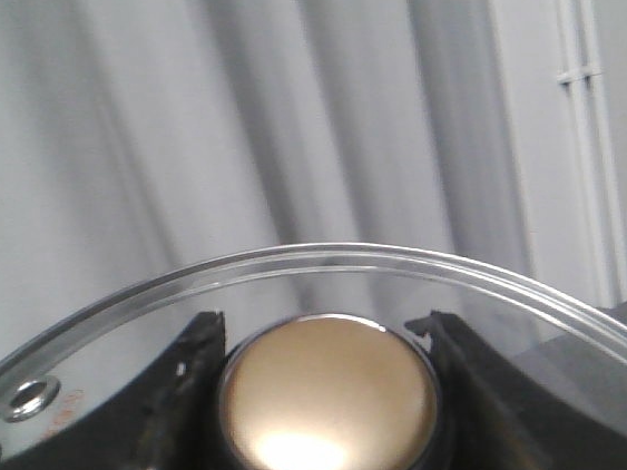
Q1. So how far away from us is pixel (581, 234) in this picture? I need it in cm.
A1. 82.9 cm

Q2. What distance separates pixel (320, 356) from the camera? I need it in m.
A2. 0.097 m

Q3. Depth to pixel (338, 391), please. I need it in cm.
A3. 9.1 cm

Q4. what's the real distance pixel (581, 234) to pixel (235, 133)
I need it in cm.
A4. 57.2 cm

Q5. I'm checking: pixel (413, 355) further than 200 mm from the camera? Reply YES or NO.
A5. NO

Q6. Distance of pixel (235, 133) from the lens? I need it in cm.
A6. 54.1 cm

